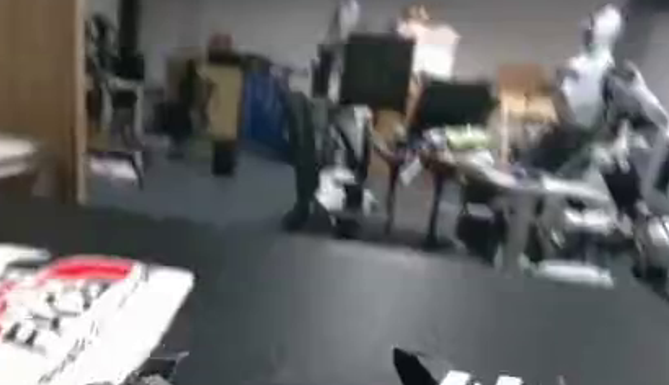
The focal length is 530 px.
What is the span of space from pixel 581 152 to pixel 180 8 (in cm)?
623.4

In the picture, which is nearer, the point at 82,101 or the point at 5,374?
the point at 5,374

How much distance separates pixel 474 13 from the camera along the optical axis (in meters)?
6.889

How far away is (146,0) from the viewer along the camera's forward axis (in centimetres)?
697.6

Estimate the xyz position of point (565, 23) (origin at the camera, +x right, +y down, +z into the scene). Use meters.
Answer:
(2.733, -2.006, 6.878)

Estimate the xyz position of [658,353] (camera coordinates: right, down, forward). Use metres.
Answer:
(0.328, 0.165, 0.569)

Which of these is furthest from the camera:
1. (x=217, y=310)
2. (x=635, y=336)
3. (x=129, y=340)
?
(x=635, y=336)

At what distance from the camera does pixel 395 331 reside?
509mm

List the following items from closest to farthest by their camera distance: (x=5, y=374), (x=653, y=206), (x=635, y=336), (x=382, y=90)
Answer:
1. (x=5, y=374)
2. (x=635, y=336)
3. (x=653, y=206)
4. (x=382, y=90)

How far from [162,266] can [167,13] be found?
716.7 centimetres

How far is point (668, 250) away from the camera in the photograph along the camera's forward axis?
1.558m

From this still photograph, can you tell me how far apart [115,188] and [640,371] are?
4285mm

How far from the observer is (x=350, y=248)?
2.488 ft

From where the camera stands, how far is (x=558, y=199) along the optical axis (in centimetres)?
174.9

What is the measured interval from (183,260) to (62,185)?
0.902m

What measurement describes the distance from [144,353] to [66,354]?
55 millimetres

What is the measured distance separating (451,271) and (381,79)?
199.3cm

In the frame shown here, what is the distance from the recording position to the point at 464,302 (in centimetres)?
61.8

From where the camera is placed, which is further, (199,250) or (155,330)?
(199,250)

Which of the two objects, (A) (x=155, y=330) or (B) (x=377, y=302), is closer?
(A) (x=155, y=330)

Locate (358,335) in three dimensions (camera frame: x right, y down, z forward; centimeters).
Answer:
(2.1, 13.1, 48.6)

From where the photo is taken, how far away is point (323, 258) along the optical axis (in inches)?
27.14

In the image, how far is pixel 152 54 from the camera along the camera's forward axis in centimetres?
703.3
